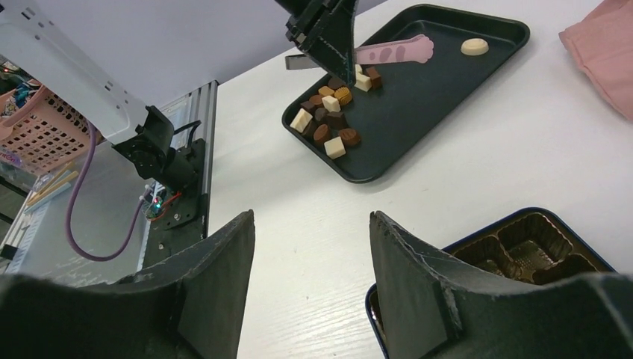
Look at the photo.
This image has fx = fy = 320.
- Does a forward move of 20 cm take the gripper's fingertips past the chocolate @ (335, 117)?
- no
- State whether the black tray @ (394, 112) appears to the right or left of the fingertips in the image.
- right
- From the wrist camera's view, toward which side should the chocolate @ (335, 117) be moved to get in line with the gripper?
- left
